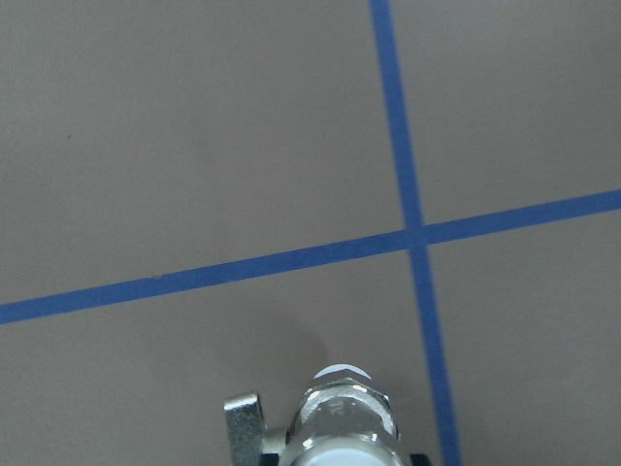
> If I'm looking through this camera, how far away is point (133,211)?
Point (133,211) lies at roughly 23.1 cm from the camera.
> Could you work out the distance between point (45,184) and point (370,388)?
A straight line from point (45,184) to point (370,388) would be 18.9 cm long.
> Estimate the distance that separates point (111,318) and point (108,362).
The 3D distance between point (111,318) and point (108,362) comes to 2.3 cm.
